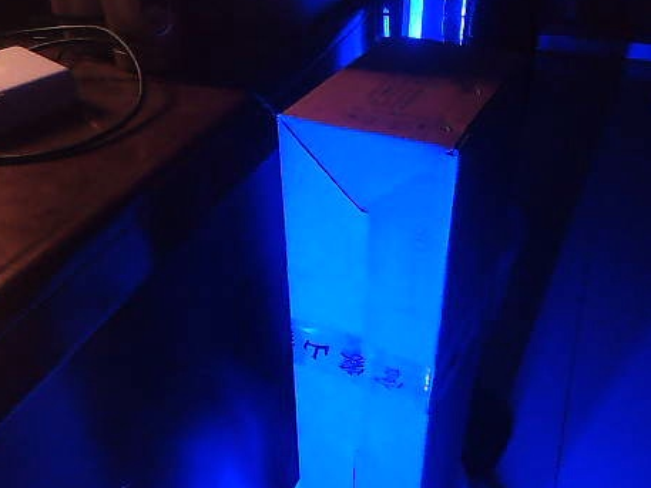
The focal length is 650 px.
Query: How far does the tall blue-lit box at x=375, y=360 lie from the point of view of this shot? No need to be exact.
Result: approximately 46 cm
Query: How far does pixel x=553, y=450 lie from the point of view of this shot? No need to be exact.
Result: approximately 110 cm
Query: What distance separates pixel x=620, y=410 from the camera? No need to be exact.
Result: approximately 117 cm
